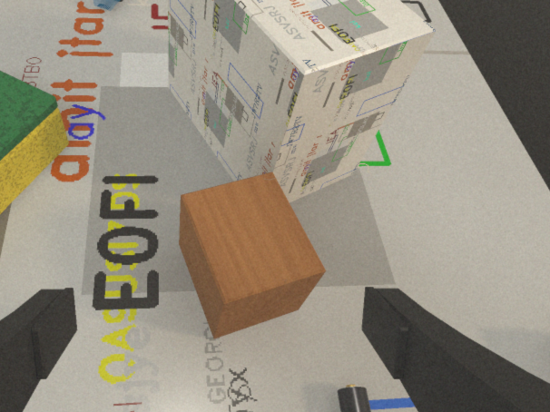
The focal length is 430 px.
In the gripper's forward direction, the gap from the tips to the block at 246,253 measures 3.9 cm.
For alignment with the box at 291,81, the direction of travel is right.
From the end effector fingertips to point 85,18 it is 23.3 cm.
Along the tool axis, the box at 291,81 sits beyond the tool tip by 4.6 cm.
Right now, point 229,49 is 10.6 cm from the gripper tips.
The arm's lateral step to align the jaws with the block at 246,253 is 1.0 cm to the right.
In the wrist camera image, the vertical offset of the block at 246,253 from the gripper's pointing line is 0.1 cm up.
